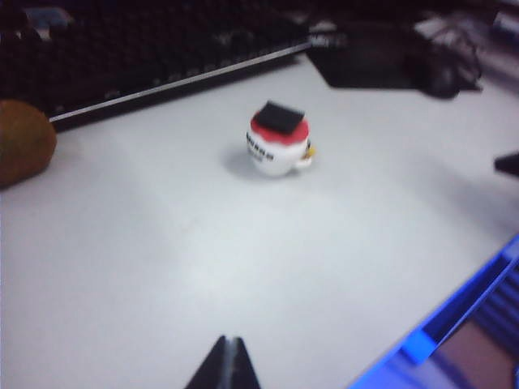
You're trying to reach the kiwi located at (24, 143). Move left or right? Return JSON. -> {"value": "left"}
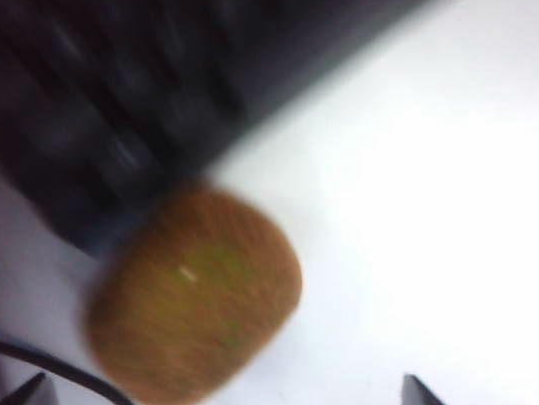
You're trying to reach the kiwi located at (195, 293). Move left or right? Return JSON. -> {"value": "left"}
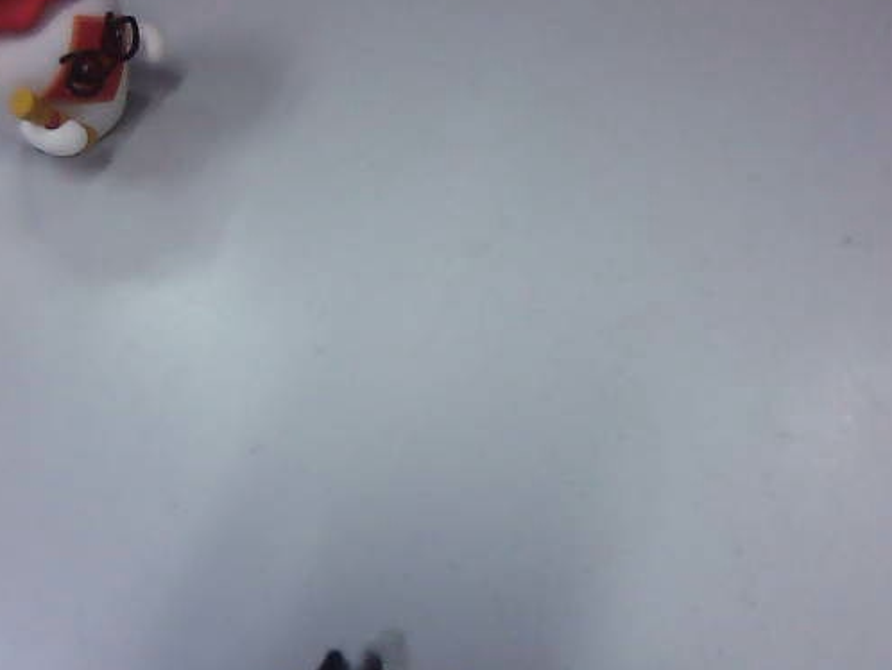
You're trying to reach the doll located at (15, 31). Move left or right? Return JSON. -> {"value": "left"}
